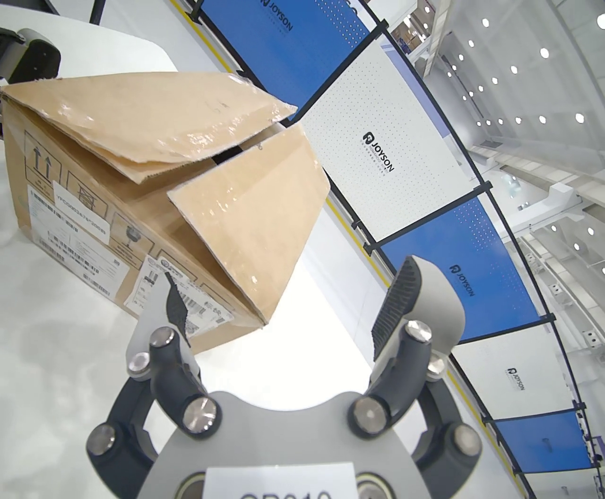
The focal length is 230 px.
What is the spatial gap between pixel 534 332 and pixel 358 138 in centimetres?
252.0

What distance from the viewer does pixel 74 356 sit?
0.722 feet

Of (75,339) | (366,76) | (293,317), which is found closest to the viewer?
(75,339)

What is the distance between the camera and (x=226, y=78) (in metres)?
0.315

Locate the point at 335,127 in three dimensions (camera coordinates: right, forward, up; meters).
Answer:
(0.430, 2.104, 1.181)

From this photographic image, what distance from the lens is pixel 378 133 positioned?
1.967 meters

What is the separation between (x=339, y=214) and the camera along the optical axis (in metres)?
2.239

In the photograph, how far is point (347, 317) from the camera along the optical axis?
1.547 meters

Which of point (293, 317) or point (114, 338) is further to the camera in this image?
point (293, 317)

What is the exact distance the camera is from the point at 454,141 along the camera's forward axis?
1.742 metres

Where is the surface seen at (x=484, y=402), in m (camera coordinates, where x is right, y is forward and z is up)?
(2.328, 2.543, -1.764)

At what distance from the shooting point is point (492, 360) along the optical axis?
2315mm

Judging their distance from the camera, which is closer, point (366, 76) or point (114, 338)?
point (114, 338)

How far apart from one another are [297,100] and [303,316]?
2233 millimetres

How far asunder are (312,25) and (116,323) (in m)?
2.434

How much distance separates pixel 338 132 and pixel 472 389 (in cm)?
325.8

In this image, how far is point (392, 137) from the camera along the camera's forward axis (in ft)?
6.345

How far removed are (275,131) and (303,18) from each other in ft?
7.182

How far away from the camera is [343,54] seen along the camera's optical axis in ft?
5.671

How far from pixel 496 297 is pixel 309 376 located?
2580mm

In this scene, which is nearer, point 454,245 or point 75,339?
point 75,339

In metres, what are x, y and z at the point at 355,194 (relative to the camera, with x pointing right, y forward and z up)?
(0.660, 2.294, 0.583)

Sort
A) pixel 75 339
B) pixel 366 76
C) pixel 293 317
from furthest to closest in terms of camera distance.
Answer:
pixel 366 76 → pixel 293 317 → pixel 75 339
